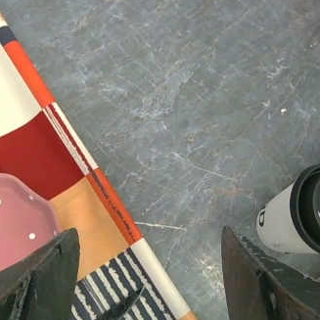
Relative to where the hand is now, is the striped placemat at (45, 151) left or right?
A: right B: left
Answer: B: left
